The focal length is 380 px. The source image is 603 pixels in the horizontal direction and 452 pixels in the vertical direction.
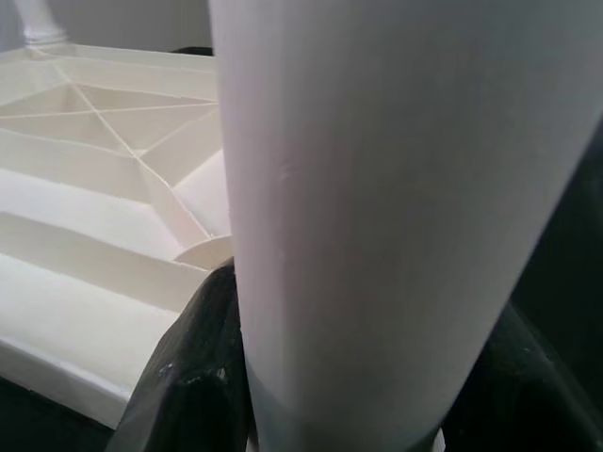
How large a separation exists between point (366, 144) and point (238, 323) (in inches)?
1.40

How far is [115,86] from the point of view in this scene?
1.083 feet

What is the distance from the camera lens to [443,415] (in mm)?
60

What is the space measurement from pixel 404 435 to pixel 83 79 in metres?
0.392

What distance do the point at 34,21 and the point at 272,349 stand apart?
1.634 ft

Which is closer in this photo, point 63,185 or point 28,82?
point 63,185

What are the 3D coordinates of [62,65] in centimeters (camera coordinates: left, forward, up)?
(23.4, 37.2, 15.2)

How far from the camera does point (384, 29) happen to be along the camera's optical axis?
0.134 feet

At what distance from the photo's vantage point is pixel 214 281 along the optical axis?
68 millimetres

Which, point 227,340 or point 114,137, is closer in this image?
point 227,340

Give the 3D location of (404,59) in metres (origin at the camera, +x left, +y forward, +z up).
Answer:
(-0.011, 0.042, 0.018)

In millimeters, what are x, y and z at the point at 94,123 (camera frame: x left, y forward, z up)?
(136, 251, 64)

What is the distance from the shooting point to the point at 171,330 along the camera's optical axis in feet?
0.205

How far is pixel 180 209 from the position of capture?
180 millimetres

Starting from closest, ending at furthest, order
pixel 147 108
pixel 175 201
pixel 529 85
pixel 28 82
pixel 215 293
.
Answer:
pixel 529 85, pixel 215 293, pixel 175 201, pixel 147 108, pixel 28 82

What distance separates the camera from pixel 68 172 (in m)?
0.215

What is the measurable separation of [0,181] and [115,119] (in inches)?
3.03

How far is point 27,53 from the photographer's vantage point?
0.397m

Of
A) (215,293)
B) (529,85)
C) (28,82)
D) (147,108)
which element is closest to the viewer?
(529,85)

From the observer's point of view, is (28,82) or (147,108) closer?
(147,108)

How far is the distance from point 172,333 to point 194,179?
166mm

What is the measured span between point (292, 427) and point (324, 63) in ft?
0.173

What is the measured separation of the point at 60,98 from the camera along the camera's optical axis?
0.301m
